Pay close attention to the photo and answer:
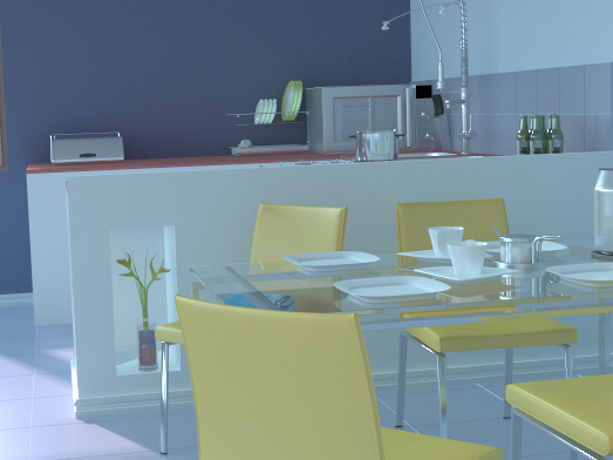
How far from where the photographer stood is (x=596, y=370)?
3.86 metres

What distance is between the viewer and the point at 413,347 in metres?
3.69

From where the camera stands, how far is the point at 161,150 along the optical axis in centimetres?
559

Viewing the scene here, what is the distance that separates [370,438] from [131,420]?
6.46 ft

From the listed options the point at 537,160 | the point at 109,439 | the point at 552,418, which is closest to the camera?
the point at 552,418

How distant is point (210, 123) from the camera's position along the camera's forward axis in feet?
18.5

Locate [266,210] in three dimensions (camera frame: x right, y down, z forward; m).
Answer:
(-0.13, -0.06, 3.27)

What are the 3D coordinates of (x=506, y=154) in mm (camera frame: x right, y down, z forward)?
(894, -339, 4705)

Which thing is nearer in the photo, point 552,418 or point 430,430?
point 552,418

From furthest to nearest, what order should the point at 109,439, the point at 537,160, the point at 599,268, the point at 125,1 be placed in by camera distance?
the point at 125,1 → the point at 537,160 → the point at 109,439 → the point at 599,268

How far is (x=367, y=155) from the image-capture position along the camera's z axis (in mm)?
3754

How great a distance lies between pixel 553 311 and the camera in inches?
87.8

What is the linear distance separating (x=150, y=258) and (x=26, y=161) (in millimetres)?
1927

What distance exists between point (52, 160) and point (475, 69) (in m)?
2.13

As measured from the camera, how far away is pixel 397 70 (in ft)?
19.2

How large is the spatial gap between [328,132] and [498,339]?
276 cm

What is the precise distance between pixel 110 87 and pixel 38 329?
140 cm

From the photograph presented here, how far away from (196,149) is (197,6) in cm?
77

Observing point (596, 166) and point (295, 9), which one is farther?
point (295, 9)

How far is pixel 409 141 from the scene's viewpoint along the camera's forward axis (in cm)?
551

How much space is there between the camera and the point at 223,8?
5.59m

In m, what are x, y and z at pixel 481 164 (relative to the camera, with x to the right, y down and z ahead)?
(0.61, -0.23, 3.68)

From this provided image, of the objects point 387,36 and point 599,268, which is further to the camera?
point 387,36
